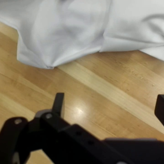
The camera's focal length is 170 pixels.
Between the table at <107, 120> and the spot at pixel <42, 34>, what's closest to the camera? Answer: the spot at pixel <42, 34>
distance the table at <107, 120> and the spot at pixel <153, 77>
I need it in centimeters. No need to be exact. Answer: about 11 cm
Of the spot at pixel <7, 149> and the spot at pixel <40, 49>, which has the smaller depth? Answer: the spot at pixel <7, 149>
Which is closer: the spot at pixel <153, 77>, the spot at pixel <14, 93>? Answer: the spot at pixel <153, 77>
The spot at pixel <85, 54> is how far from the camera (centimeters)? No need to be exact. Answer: about 25 cm
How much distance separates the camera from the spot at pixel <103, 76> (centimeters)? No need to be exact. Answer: about 28 cm
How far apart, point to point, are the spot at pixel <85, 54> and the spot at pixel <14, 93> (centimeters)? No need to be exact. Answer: about 17 cm
